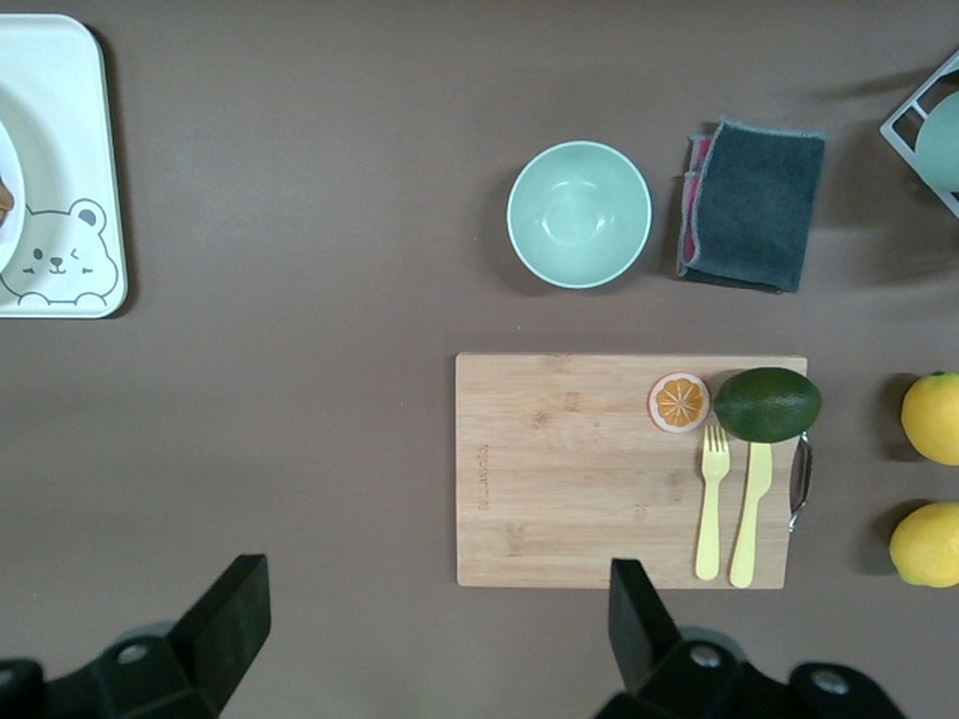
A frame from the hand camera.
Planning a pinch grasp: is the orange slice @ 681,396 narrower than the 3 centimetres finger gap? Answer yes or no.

no

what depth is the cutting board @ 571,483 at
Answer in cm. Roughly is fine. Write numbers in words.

fifty-seven centimetres

